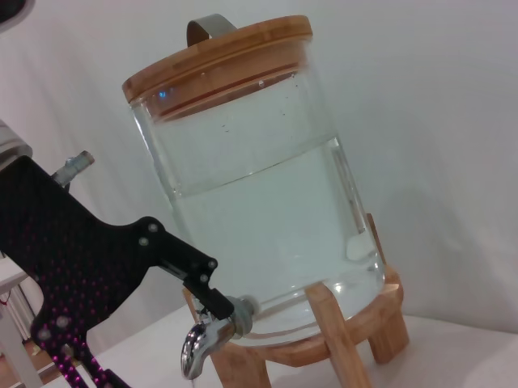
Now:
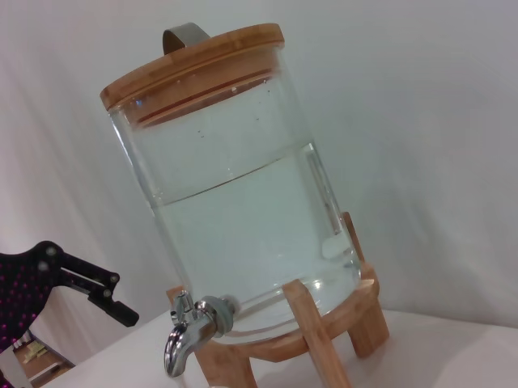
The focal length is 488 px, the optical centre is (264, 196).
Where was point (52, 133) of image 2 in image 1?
[68, 127]
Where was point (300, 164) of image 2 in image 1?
[326, 162]
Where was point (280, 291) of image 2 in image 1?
[299, 293]
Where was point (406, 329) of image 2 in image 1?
[427, 336]
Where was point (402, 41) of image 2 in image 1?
[434, 37]
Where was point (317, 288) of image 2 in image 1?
[338, 291]
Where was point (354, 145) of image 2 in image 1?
[378, 145]
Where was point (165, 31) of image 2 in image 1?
[190, 22]
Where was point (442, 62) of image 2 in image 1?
[475, 60]
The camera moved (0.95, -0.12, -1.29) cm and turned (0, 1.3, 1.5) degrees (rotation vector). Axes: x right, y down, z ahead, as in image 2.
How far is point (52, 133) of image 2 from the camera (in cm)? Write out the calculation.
In image 1: (68, 127)
Lens distortion: small
Corrected for the turn = (68, 127) rotated by (0, -1.3, -1.5) degrees = (53, 132)
Disparity in x = 53 − 52 = 1 px, too small to triangulate
Depth by eye ≈ 121.3 cm
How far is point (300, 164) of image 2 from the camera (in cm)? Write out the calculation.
In image 1: (326, 162)
Lens distortion: small
Corrected for the turn = (326, 162) rotated by (0, -1.3, -1.5) degrees = (314, 161)
Disparity in x = 314 − 300 = 14 px
Pixels from centre = 314 − 264 = 50 px
Depth = (focal length × move right − pixels from centre × move ahead) ÷ disparity = (488 × 0.95 − 50 × (-1.29)) ÷ 14 = (463.6 − (-64.5)) ÷ 14 = 528.1 ÷ 14 = 37.7 cm
